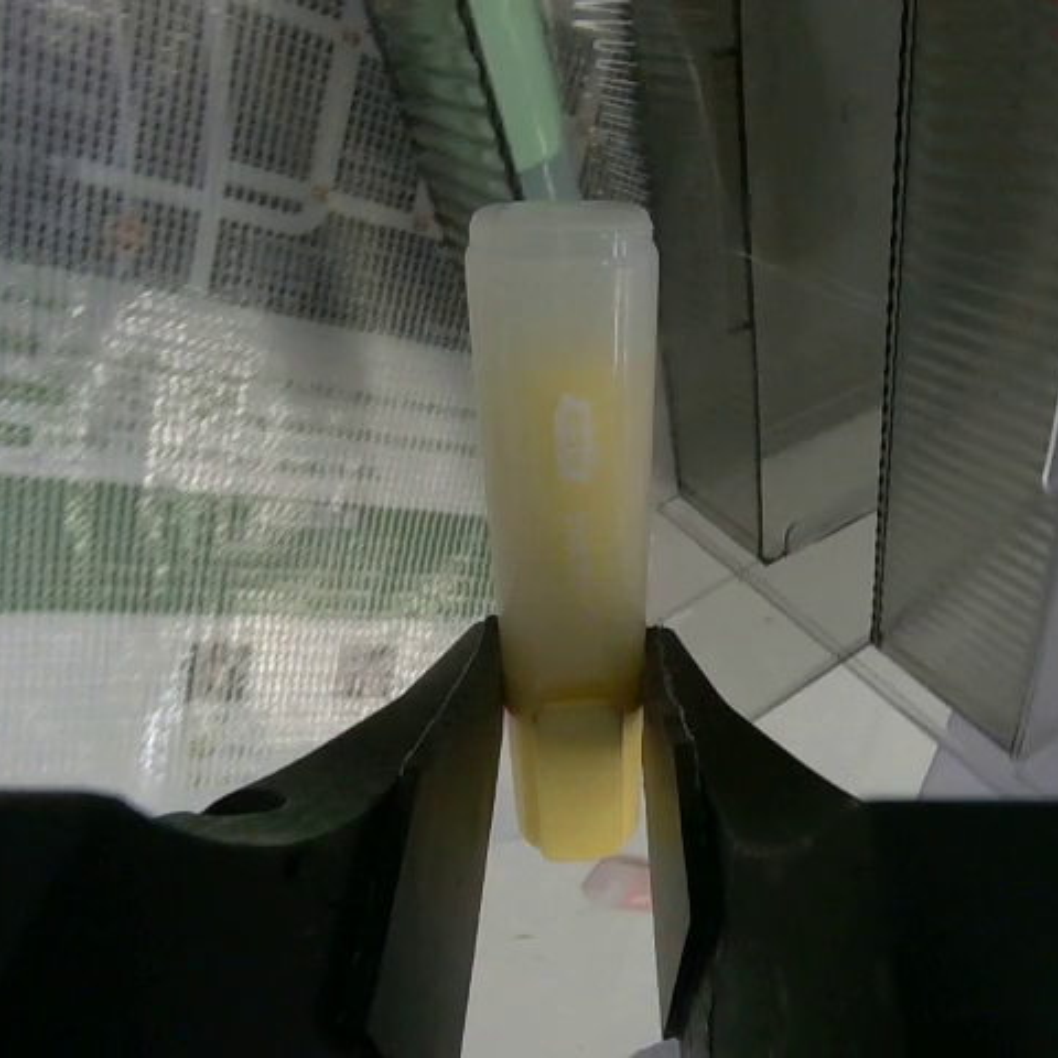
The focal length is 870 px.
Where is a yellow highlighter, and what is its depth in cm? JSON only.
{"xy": [563, 274], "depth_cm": 10.9}
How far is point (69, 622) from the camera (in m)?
0.235
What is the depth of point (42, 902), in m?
0.032
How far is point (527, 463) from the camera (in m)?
0.121
